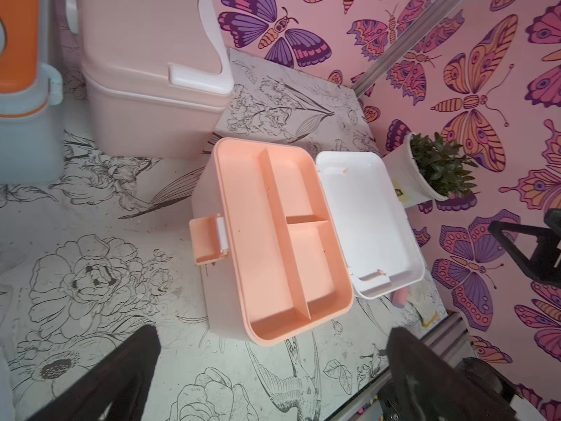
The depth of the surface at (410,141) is 571 mm.
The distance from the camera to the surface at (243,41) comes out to 567 mm.
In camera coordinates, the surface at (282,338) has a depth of 233 mm.
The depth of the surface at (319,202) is 339 mm.
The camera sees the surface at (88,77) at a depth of 214 mm.
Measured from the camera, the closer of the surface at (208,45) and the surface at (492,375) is the surface at (208,45).
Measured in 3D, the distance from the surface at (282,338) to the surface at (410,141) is 533 mm.
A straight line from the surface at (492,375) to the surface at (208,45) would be 624 mm long.
